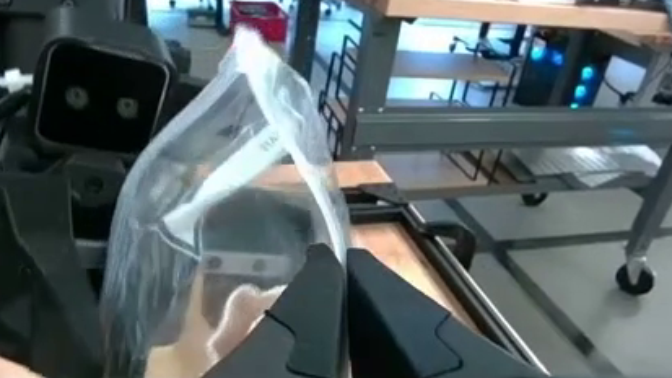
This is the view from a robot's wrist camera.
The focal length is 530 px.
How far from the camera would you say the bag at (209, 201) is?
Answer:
0.13 m.
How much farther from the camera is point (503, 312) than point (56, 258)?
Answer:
1.62 m.
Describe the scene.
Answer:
A dark gripper holds up a clear plastic item with a white strip along its edge, above a light wooden surface. Black mechanical equipment stands on the left. Behind are metal-framed workbenches with wooden tops on a grey floor, plus a red container and some blue lights.
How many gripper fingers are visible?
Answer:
Two
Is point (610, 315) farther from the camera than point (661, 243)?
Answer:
No.
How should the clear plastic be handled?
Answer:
Grip its edge gently and avoid tearing it.
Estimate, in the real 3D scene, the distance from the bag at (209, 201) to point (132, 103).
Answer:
0.10 m.
